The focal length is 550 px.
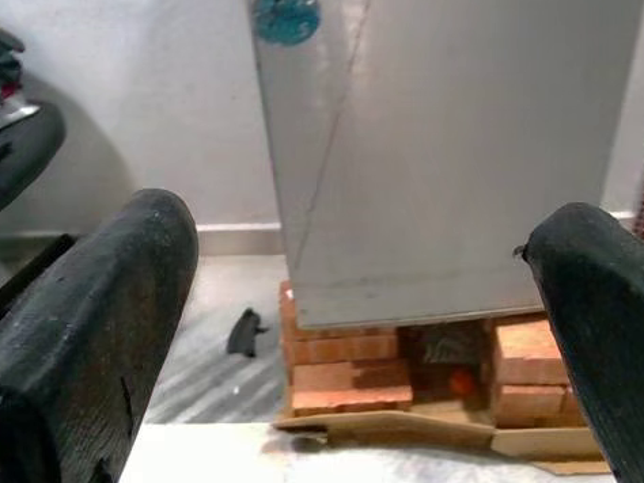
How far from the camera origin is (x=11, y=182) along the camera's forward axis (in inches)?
35.89

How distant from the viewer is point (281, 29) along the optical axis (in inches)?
23.92

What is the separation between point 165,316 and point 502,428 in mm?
914

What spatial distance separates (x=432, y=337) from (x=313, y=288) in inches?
13.94

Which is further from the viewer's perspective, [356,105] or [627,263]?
[356,105]

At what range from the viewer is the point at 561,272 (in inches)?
3.55

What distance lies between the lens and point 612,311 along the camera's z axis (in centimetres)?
7.7

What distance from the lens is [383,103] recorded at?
0.66 metres

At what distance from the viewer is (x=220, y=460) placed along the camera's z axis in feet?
3.12

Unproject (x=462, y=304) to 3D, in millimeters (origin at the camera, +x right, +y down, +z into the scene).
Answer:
(219, 98, 864)

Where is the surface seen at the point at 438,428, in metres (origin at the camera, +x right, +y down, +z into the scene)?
(0.188, 0.302, 0.909)

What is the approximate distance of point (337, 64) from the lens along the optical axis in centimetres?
63.2

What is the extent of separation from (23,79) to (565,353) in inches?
51.99

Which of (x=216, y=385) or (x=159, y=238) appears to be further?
(x=216, y=385)

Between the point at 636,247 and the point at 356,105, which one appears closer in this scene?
the point at 636,247

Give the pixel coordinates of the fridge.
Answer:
(453, 103)

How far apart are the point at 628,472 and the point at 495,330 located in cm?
84.1

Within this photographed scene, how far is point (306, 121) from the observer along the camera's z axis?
0.68 m
